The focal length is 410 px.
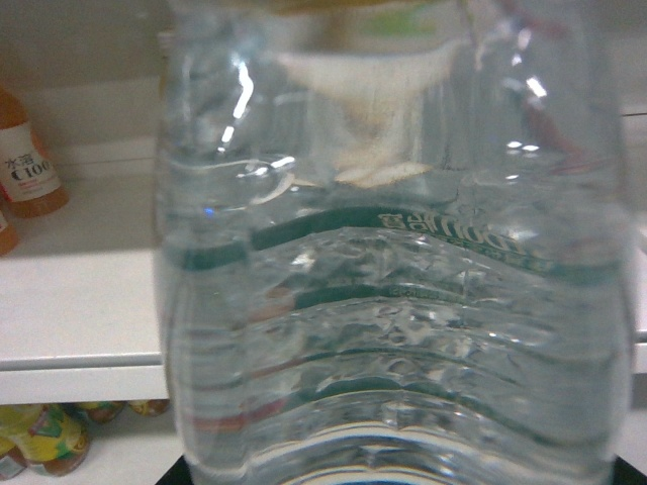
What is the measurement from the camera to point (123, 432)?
57.7cm

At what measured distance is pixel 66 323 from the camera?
0.334 metres

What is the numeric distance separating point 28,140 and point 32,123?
0.246 feet

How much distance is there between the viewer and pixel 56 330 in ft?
1.074

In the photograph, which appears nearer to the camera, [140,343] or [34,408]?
[140,343]

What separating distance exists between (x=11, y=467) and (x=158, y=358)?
417mm

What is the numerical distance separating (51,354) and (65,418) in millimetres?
292

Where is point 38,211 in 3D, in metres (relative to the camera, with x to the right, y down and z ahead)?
(-0.368, -0.051, 0.503)

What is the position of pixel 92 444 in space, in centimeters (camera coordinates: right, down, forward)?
(-33.7, 27.2, 56.4)

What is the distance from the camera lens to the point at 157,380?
29.8 cm

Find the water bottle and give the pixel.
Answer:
(389,293)

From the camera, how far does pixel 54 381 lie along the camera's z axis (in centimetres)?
30.3

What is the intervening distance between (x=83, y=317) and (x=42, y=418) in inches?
9.71

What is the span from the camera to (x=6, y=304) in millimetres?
363

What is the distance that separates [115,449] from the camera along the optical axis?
1.829 feet

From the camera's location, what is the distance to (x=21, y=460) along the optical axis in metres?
0.529
